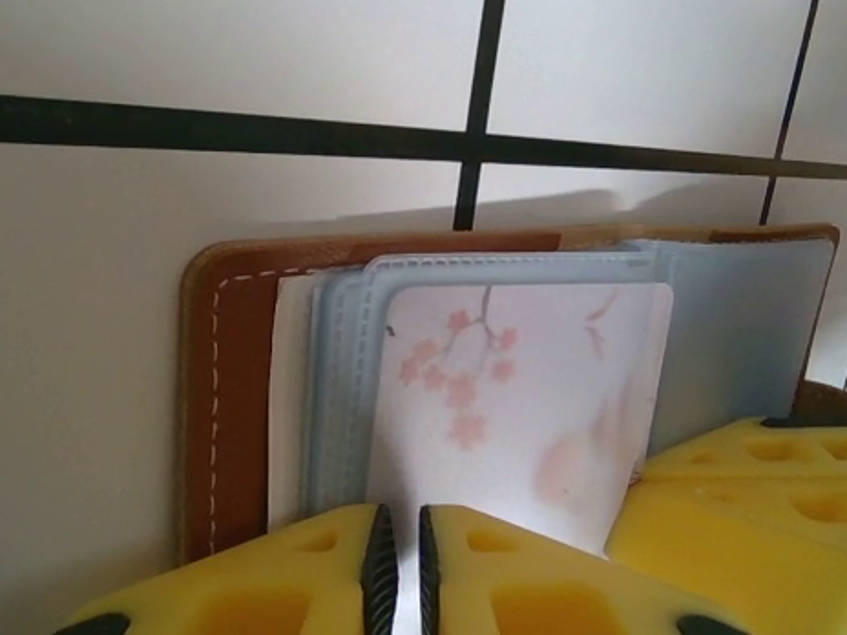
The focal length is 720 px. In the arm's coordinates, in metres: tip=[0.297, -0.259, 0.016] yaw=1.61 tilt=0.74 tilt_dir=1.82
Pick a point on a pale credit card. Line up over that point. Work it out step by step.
Pale credit card: pixel (532, 389)
Where the gripper would land: (387, 526)
Gap right in the image ~ 0.025 m
Gap up in the image ~ 0.013 m
Image right, in the arm's axes = (cos(yaw), sin(yaw)) = (cos(1.61), sin(1.61)) = (-0.039, 0.999)
Image up, in the arm's axes = (-sin(yaw), cos(yaw)) = (-0.999, -0.039)
Move = gap right * image right + gap up * image up = 0.025 * (-0.039, 0.999) + 0.013 * (-0.999, -0.039) = (-0.014, 0.024) m
Goal = tip + move = (0.297, -0.259) + (-0.014, 0.024) = (0.283, -0.235) m
Distance to move = sqrt((-0.014)**2 + 0.024**2) = 0.028 m
Lined up to begin with (within 0.02 m)? 0.028 >= 0.02, so no
